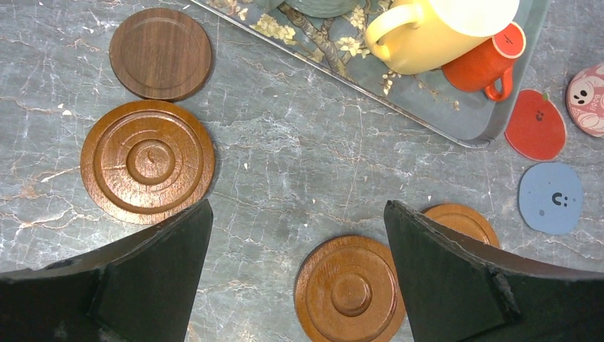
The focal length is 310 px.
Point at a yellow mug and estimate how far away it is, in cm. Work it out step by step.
Location: (427, 31)
Edges: (365, 37), (489, 37)
Size in pixels = 489 - 365 = 124 px
Physical size ≈ 9.2 cm
Depth = focal length · physical size / size in pixels = 310 · 9.2 / 124 = 23.0 cm
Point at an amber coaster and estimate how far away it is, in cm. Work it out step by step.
Location: (147, 162)
Edges: (87, 191), (204, 129)
Size in pixels = √((204 - 87)² + (191 - 129)²) = 132 px
Physical size ≈ 10.9 cm
Depth = focal length · physical size / size in pixels = 310 · 10.9 / 132 = 25.6 cm
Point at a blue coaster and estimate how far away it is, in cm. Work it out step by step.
Location: (550, 192)
Edges: (550, 162), (550, 234)
Size in pixels = 234 - 162 = 72 px
Physical size ≈ 8.0 cm
Depth = focal length · physical size / size in pixels = 310 · 8.0 / 72 = 34.4 cm
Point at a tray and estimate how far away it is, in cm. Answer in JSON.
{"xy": [466, 117], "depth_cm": 33.4}
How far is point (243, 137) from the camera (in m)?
0.293
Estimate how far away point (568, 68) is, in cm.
37.0
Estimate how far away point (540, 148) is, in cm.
34.9
